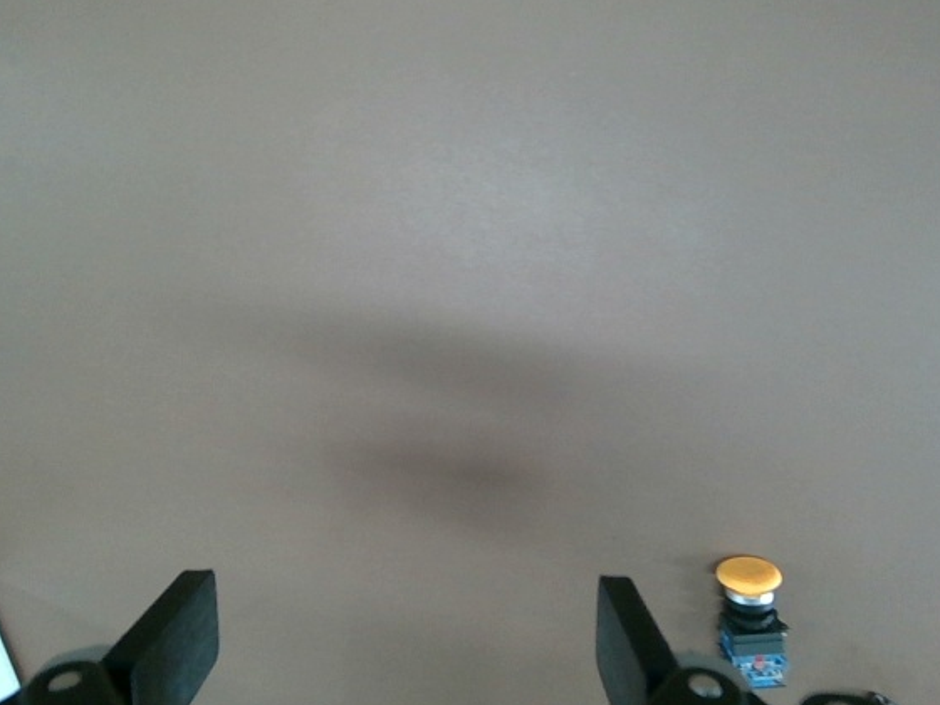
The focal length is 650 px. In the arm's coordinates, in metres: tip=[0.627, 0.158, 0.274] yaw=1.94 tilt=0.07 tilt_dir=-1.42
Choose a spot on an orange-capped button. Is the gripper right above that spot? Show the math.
Orange-capped button: pixel (751, 618)
Where the gripper would land: (464, 402)
Offset right in the image ≈ 0.186 m
Offset up in the image ≈ -0.140 m
Image right, in the arm's axes = (cos(yaw), sin(yaw)) = (cos(1.94), sin(1.94)) = (-0.361, 0.933)
Image up, in the arm's axes = (-sin(yaw), cos(yaw)) = (-0.933, -0.361)
Move = offset right × image right + offset up × image up = 0.186 × (-0.361, 0.933) + (-0.140) × (-0.933, -0.361) = (0.063, 0.224) m
Goal = tip + move = (0.627, 0.158) + (0.063, 0.224) = (0.690, 0.382) m
Length of the move = √(0.063² + 0.224²) = 0.233 m
Lined up (within 0.02 m)? 0.233 ≥ 0.02, so no
